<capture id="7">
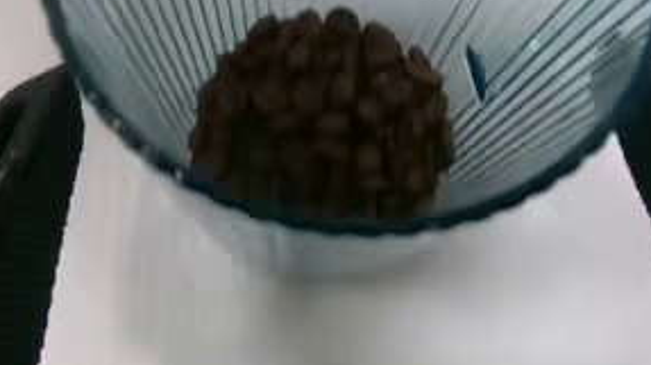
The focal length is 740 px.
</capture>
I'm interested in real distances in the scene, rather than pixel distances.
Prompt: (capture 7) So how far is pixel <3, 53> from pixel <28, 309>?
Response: Just about 128 mm.

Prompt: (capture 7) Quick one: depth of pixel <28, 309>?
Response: I'd say 94 mm.

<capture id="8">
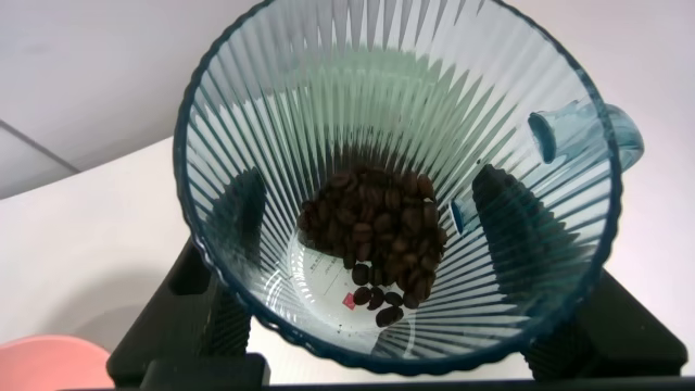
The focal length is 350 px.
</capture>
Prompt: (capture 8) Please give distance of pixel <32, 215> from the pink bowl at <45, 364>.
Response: Looks like 165 mm.

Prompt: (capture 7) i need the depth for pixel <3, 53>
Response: Looks like 198 mm.

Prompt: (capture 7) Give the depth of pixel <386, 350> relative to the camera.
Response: Looks like 187 mm.

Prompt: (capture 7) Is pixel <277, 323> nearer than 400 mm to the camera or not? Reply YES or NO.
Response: YES

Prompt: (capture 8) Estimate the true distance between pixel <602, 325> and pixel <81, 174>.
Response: ~403 mm

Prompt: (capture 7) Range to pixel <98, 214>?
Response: Maybe 190 mm.

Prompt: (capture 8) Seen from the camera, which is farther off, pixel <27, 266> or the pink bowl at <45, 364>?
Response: Pixel <27, 266>.

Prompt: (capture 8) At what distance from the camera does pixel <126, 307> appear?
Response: It's 276 mm away.

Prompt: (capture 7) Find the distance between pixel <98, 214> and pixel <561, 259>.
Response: Just about 121 mm.

